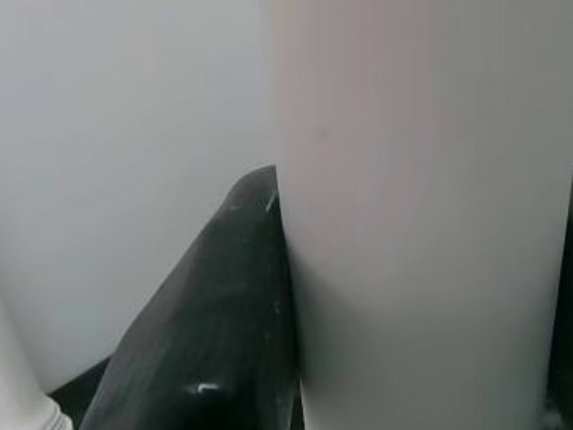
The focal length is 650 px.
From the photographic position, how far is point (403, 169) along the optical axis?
6.0cm

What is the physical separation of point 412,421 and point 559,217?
0.095 feet

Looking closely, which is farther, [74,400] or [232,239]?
[74,400]

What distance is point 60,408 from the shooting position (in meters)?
0.586

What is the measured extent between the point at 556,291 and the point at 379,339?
0.021 metres

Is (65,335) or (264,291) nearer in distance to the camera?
(264,291)

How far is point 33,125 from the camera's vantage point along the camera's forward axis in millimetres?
553

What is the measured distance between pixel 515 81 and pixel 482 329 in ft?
0.088

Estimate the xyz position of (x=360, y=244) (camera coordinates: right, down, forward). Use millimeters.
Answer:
(8, 3, 65)

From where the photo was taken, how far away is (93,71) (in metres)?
0.589

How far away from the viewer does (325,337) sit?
74 millimetres

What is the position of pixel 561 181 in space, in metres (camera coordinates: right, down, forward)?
(0.028, -0.003, 0.063)

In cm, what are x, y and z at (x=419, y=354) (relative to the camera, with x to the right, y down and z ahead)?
(1.4, 1.5, 6.9)

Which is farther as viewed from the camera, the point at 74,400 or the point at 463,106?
the point at 74,400

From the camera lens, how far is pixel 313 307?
0.073 metres

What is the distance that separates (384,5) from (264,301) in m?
0.030

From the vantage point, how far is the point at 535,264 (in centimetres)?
6.6

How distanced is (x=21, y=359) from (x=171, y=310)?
543 mm

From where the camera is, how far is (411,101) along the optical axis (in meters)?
0.057

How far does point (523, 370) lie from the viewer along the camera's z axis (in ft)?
0.237
